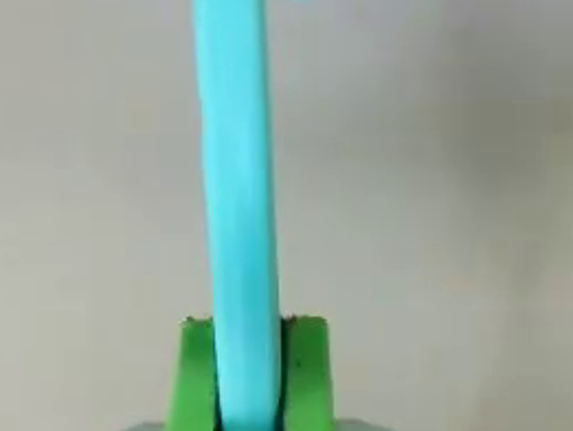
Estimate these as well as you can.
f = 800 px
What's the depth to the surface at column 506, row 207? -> 347 mm.
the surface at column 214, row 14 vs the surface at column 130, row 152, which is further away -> The surface at column 130, row 152.
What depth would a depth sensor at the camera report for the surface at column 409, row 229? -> 361 mm.
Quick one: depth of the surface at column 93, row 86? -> 370 mm.
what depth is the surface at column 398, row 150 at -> 348 mm.
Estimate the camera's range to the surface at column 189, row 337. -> 134 mm.
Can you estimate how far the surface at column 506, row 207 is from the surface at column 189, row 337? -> 243 mm.
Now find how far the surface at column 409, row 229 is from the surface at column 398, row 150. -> 38 mm.
